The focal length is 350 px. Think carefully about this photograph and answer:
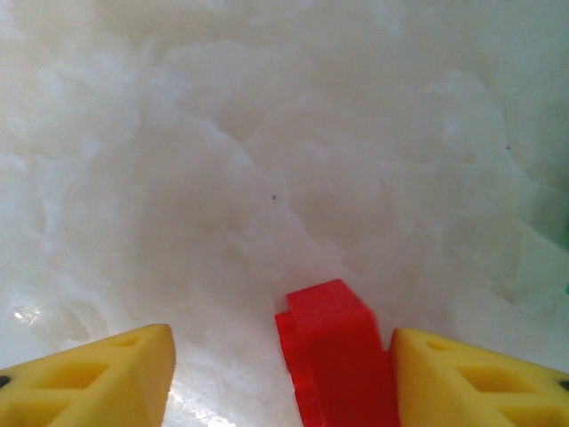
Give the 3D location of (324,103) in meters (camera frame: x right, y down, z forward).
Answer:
(0.014, -0.036, 0.110)

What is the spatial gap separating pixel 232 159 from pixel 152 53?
39 mm

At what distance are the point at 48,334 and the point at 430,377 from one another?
110mm

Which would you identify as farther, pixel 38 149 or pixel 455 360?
pixel 38 149

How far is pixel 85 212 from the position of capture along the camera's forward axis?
0.106 metres

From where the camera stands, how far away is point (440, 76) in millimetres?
113

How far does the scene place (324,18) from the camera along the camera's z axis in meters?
0.108

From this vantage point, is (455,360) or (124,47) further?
(124,47)

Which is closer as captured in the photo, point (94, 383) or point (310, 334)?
point (94, 383)

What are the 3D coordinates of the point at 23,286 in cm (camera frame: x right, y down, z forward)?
(-7.8, 2.2, 10.6)

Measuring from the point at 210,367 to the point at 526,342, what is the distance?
113 mm

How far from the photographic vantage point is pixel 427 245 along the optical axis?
0.387 ft

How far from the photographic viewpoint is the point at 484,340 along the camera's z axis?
123 mm

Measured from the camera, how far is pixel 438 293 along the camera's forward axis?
0.393 ft

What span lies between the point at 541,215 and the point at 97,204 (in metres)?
0.148

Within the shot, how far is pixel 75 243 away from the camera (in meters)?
0.107

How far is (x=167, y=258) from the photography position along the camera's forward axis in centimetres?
11.0

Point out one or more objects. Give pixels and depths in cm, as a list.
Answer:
- red lego [338, 357]: 8.4 cm
